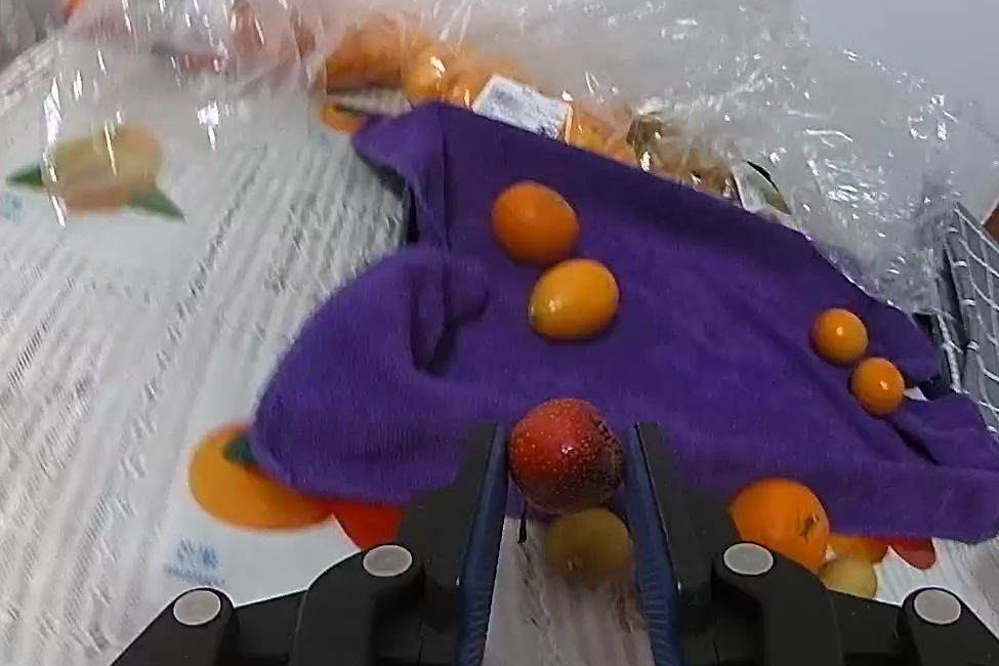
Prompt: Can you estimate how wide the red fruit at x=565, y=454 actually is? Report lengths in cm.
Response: approx. 2.0 cm

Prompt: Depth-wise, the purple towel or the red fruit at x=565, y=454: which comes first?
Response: the red fruit

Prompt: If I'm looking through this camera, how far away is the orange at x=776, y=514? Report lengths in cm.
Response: approx. 19.2 cm

